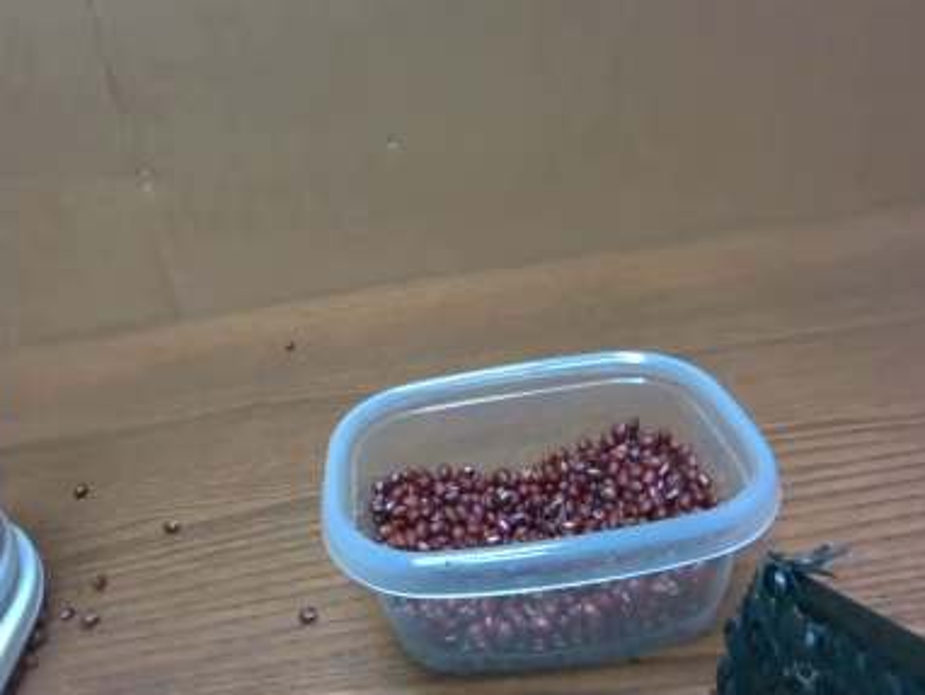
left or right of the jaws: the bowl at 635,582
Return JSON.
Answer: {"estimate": "right"}
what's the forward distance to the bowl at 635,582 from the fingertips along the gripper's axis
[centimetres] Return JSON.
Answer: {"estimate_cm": 12.8}
